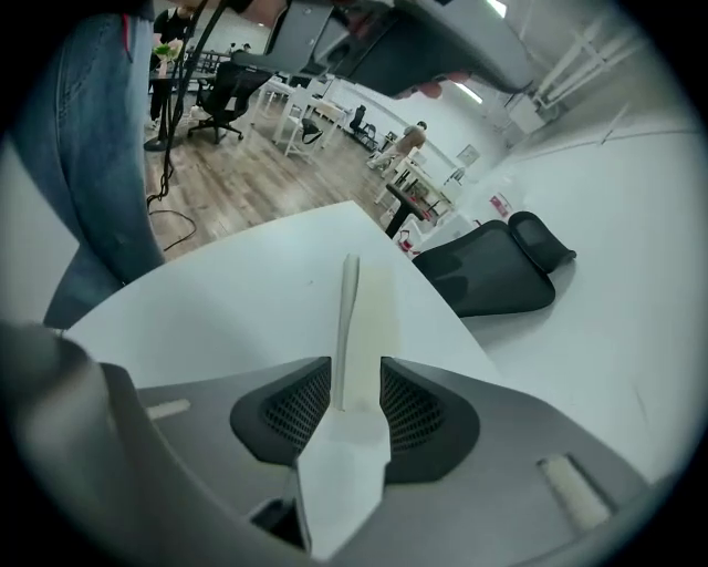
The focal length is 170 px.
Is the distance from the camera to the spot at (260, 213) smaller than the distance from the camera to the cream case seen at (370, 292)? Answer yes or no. no
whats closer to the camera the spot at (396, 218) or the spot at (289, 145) the spot at (396, 218)
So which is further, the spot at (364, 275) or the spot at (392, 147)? the spot at (392, 147)
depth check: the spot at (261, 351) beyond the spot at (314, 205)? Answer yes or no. no
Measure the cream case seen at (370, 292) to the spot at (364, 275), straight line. 1.0 inches
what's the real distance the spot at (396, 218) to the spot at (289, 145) 77.4 inches
